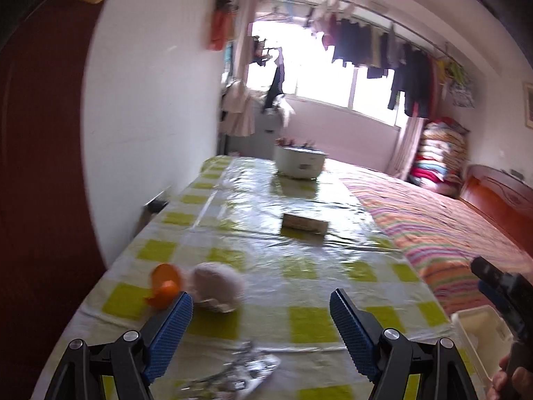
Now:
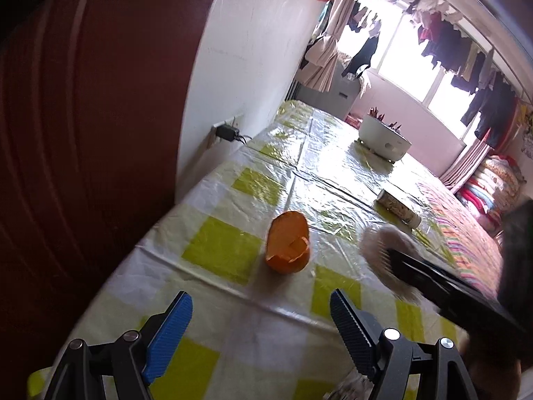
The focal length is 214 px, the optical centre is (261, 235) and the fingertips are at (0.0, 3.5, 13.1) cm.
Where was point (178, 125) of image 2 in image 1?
[88, 226]
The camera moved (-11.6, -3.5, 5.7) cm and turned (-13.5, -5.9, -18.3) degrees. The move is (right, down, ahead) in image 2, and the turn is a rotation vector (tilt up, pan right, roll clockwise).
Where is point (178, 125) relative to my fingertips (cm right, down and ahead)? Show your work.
Match in image 1: (88, 226)
Lens distortion: too large to triangulate
Depth by eye ≈ 18.7 cm
Right of the camera ≈ -8.6 cm
Down from the camera ≈ -11.4 cm
From the fingertips = (right, down, depth) − fingertips = (-8.6, -11.4, 18.7) − (0.0, 3.5, 13.1) = (-8.6, -14.9, 5.6) cm
Would the fingertips close on that exact spot? no
